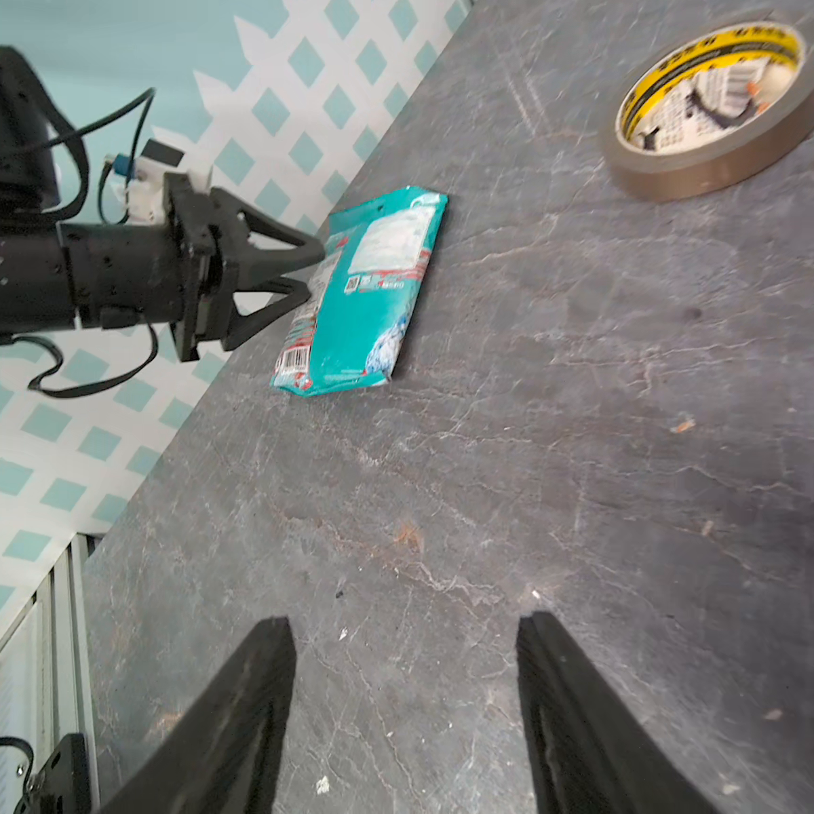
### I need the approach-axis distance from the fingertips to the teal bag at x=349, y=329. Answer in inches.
9.6 inches

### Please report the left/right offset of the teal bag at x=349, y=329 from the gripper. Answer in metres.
Left by 0.042 metres

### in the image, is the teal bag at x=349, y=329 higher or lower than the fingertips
Higher

